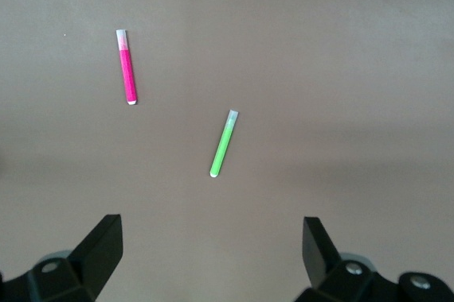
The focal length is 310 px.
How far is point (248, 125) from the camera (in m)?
0.577
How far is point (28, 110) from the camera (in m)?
0.563
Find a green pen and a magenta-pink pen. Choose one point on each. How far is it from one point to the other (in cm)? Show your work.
Green pen: pixel (232, 114), depth: about 56.9 cm
Magenta-pink pen: pixel (131, 91), depth: about 55.5 cm
Difference across the image: about 18.8 cm
Depth difference = 56.9 - 55.5 = 1.4 cm
Straight-line distance = sqrt(difference across the image^2 + depth difference^2) = sqrt(18.8^2 + 1.4^2) = 18.9 cm
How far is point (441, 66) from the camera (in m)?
0.567
